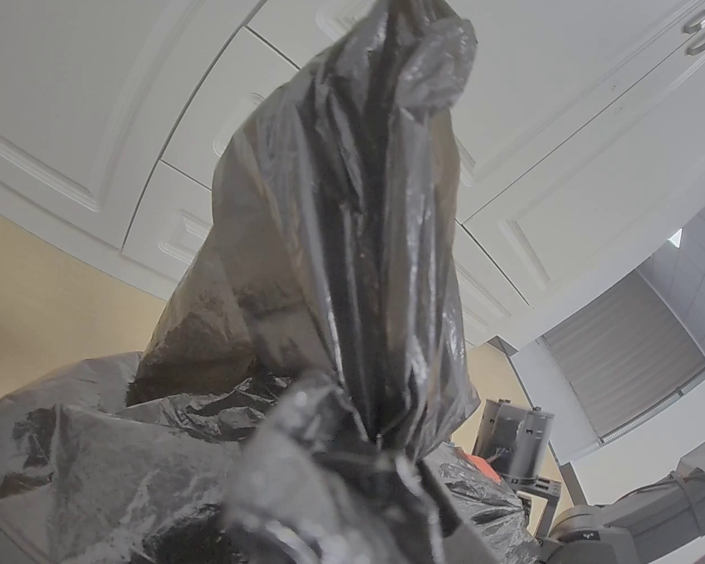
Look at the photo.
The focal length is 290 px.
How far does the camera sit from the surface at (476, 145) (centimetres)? 34.6 cm.
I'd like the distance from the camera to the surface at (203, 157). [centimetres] 31.4 cm.
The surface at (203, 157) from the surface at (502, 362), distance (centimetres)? 225.5 cm.
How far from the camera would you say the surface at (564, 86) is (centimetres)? 28.3 cm.
